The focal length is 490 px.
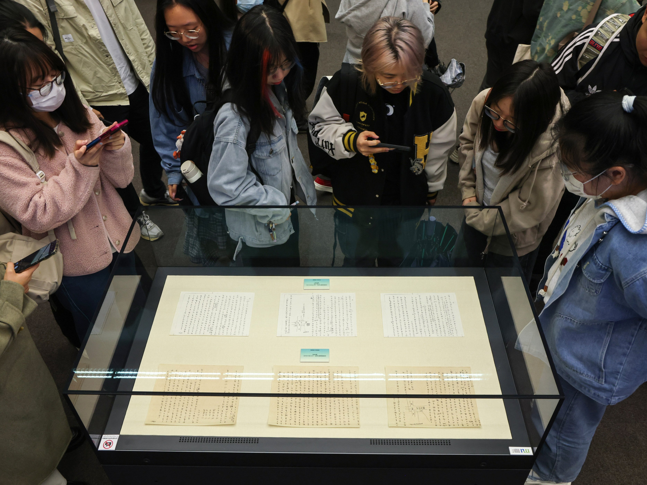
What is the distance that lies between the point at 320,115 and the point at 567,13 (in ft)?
4.91

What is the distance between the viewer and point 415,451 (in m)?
1.45

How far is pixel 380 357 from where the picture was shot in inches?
62.0

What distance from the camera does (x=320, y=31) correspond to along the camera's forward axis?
3.49 meters

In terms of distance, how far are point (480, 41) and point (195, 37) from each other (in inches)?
162

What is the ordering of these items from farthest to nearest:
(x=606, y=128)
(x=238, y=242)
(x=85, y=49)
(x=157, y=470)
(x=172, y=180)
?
(x=85, y=49) > (x=172, y=180) > (x=238, y=242) > (x=157, y=470) > (x=606, y=128)

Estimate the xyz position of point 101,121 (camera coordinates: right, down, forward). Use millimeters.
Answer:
(-926, -503, 2053)

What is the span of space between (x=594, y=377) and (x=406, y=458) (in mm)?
634

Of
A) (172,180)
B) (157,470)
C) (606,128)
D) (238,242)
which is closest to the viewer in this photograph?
(606,128)

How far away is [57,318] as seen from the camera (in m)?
2.43

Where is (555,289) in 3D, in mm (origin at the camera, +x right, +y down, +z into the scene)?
(732, 148, 1543)

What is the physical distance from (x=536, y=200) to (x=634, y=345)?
700 millimetres

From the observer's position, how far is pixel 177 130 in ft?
7.87

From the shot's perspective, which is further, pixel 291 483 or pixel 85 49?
pixel 85 49

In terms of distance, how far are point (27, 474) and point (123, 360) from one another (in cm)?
67

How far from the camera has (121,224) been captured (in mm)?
2039

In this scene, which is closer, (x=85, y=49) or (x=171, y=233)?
(x=171, y=233)

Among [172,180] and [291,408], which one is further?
[172,180]

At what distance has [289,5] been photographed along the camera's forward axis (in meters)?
3.37

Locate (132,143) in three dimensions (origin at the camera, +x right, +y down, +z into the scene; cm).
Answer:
(-167, -86, 430)

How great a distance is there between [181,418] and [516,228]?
146 cm

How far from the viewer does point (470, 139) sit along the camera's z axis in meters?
2.23

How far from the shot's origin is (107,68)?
285cm
